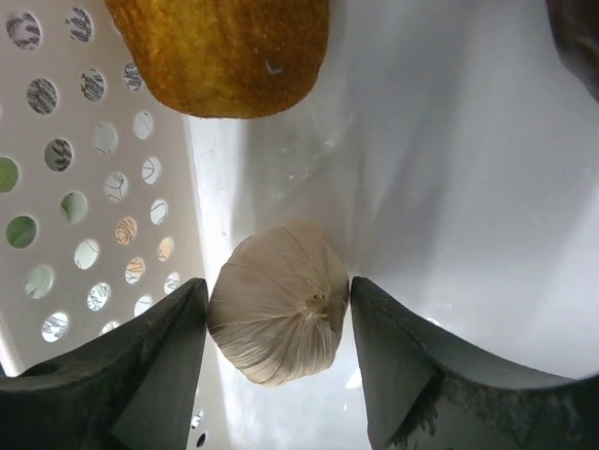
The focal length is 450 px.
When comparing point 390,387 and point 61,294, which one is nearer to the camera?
point 390,387

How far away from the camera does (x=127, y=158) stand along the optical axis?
0.437 ft

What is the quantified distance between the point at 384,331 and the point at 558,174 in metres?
0.06

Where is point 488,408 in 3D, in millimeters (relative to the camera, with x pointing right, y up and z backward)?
(21, -20, -50)

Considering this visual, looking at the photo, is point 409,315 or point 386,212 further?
point 386,212

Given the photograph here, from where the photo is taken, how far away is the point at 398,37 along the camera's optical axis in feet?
0.39

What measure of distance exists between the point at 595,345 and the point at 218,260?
0.425 feet

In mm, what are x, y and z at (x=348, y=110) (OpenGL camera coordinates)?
(14, 33, -131)

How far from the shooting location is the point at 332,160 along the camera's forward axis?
140 mm

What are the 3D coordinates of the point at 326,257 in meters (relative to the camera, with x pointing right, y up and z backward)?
(0.009, -0.010, -0.143)

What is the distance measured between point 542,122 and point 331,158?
58mm

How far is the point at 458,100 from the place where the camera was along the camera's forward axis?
4.69 inches

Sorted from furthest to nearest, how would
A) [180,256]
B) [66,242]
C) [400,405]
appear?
[180,256]
[66,242]
[400,405]

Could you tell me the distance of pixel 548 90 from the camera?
11.1 cm

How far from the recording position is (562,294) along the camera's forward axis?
0.428 ft

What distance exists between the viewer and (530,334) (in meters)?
0.14

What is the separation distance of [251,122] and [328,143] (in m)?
0.03

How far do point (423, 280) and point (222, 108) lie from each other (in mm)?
85

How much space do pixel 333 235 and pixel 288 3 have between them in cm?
7.8

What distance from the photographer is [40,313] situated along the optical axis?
0.379 feet

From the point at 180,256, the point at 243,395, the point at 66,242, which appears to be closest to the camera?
the point at 66,242

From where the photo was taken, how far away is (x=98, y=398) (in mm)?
61

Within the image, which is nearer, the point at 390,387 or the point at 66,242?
the point at 390,387
